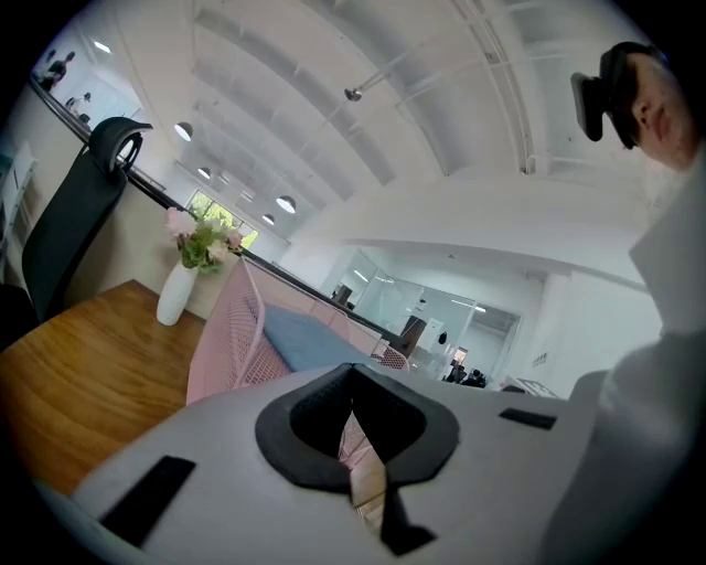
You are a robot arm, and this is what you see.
point (325, 201) observed depth: 4.7 metres
nearer item, point (496, 279) vs point (261, 213): point (496, 279)
est. distance point (366, 151) to point (484, 269): 3.3 metres
point (434, 310) or point (415, 214) in front: point (415, 214)
sensor-to-point (366, 151) distance: 2.7 metres
camera depth of point (484, 269): 2.9 metres
